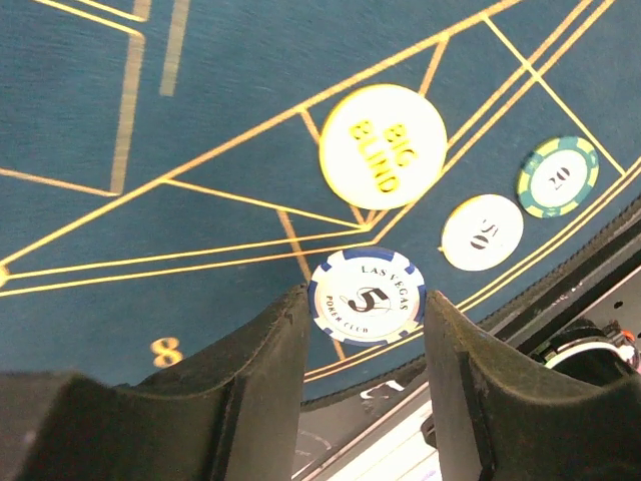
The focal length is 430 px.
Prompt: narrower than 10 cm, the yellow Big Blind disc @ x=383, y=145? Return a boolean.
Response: true

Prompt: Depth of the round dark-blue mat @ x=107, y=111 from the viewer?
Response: 14.7 cm

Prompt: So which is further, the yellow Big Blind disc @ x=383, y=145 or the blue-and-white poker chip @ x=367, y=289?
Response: the yellow Big Blind disc

